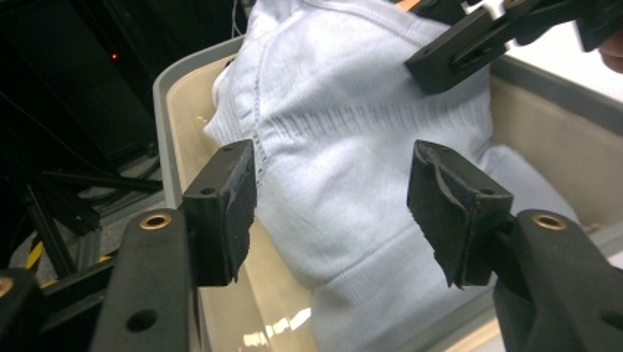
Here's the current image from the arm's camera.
Prompt: Need depth of pixel (5, 166) from the camera. Give it in meters. A rough figure will do.
Response: Roughly 0.95 metres

Prompt: Need depth of the garment @ (346, 132) from the camera. Give it in meters. A rough figure will do.
Response: Roughly 0.17 metres

Prompt: Need depth of pixel (388, 289) from the camera. Give it in meters. A rough figure will do.
Response: Roughly 0.16 metres

Prompt: Need depth of pixel (598, 157) from the camera. Give it in meters. A rough figure will do.
Response: Roughly 0.15 metres

Prompt: Need depth of pixel (416, 282) from the camera. Give it in meters. A rough figure will do.
Response: Roughly 0.16 metres

